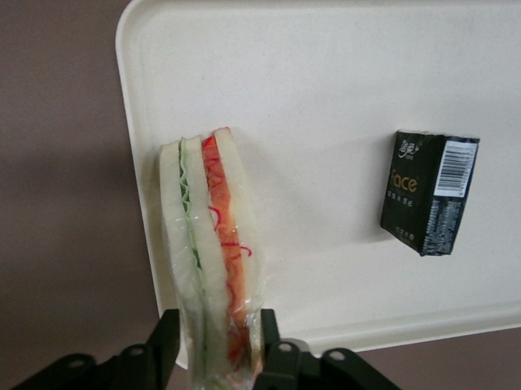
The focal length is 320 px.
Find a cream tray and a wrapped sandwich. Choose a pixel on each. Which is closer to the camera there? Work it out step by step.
Cream tray: at (326, 97), depth ≈ 21.4 cm
Wrapped sandwich: at (213, 236), depth ≈ 15.0 cm
Comparison: 15.0 < 21.4
Closer to the camera: wrapped sandwich
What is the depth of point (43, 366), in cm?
23.8
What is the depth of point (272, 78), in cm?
20.6
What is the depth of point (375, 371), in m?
0.099
